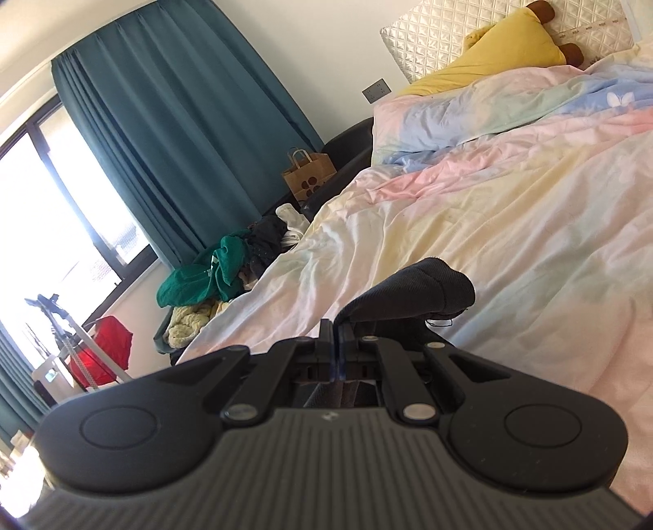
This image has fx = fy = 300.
(1) Quick check: how far is pixel (284, 22) from the pastel duvet at (510, 195)? No need to be exact. Use a full sentence.
Solution: The distance from pixel (284, 22) to the pastel duvet at (510, 195) is 168 centimeters.
(2) depth from camera for the pastel duvet at (510, 195)
No need to be exact. Use a full sentence.
Solution: From the lens, the pastel duvet at (510, 195) is about 38 centimeters away.
(3) Okay, how far behind pixel (400, 247) does the paper bag at (307, 173) sit? No need to be exact. Use a full sentence.
Solution: Along the optical axis, the paper bag at (307, 173) lies beyond pixel (400, 247) by 115 centimeters.
